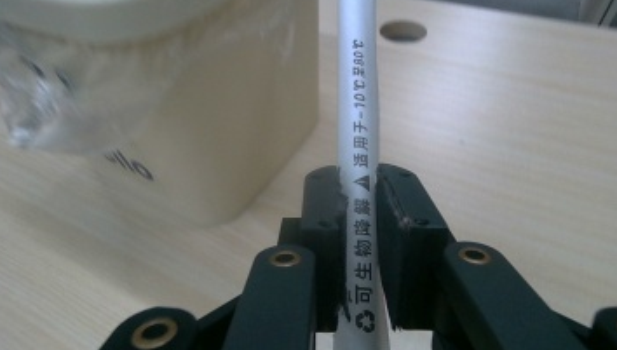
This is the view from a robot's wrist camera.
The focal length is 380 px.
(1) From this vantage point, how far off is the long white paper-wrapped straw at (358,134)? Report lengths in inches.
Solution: Roughly 4.2 in.
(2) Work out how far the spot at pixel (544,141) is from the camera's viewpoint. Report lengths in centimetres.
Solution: Roughly 27.8 cm.
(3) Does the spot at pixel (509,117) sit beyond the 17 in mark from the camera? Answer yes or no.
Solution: No.
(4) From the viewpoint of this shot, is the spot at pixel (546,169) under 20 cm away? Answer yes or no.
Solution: No.
